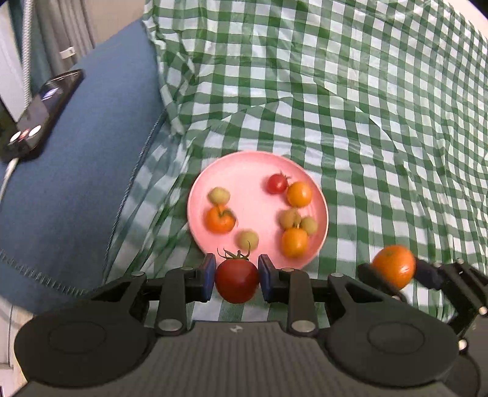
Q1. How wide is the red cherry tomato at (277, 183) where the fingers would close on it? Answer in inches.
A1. Maybe 1.3 inches.

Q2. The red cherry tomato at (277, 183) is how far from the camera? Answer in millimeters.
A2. About 329 millimeters.

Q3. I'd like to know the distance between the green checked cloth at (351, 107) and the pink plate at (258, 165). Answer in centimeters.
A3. ~28.6 centimeters

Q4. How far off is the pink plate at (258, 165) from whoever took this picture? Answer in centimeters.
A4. Its depth is about 35.6 centimeters.

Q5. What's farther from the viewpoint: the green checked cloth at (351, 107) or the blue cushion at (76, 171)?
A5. It's the green checked cloth.

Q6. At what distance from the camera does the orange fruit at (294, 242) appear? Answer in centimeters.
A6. Roughly 28.0 centimeters from the viewpoint.

